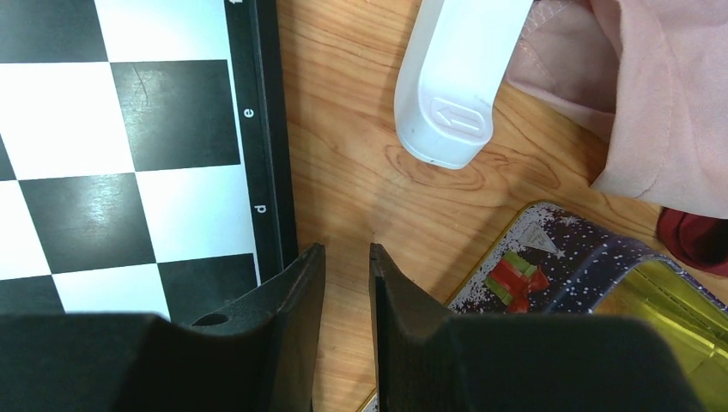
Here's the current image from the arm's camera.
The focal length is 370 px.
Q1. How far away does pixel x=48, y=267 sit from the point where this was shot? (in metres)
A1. 0.132 m, roughly.

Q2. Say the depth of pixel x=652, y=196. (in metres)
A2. 0.146 m from the camera.

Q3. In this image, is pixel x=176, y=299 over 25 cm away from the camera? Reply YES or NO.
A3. NO

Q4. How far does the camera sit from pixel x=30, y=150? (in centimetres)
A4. It's roughly 11.9 cm from the lens.

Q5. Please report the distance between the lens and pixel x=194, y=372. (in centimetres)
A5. Depth: 4.3 cm.

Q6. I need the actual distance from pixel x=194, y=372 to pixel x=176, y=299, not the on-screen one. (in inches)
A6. Approximately 4.6 in.

